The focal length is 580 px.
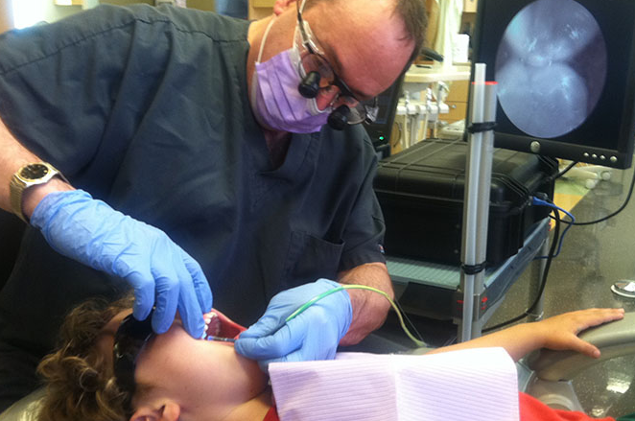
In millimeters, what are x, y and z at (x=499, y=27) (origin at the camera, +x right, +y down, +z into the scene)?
(459, -463, 1479)

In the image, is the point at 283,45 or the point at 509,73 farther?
the point at 509,73

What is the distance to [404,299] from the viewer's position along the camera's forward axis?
153cm

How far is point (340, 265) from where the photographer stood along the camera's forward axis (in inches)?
52.3

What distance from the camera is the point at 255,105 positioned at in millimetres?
1131

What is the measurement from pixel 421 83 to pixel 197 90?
166cm

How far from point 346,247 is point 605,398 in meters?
1.32

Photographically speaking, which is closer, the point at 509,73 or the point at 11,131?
the point at 11,131

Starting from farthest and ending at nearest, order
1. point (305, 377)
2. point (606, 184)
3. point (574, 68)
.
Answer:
point (606, 184) → point (574, 68) → point (305, 377)

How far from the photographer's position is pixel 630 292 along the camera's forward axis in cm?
277

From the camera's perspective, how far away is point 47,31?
96 cm

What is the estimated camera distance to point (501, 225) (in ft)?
4.74

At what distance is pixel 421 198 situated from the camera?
1.55 m

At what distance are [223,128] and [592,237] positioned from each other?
307 cm

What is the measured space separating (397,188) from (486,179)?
14.3 inches

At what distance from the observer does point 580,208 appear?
3.85 meters

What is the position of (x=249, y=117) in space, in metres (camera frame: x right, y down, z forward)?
(-0.13, -0.18, 1.14)

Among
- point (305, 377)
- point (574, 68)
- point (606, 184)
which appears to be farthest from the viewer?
point (606, 184)

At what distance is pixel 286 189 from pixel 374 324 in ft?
1.12

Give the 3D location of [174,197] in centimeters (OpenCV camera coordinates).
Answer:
(-26, -2, 106)

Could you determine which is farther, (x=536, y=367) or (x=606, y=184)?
(x=606, y=184)

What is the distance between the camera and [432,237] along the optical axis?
157cm

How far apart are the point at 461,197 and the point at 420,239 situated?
170 millimetres
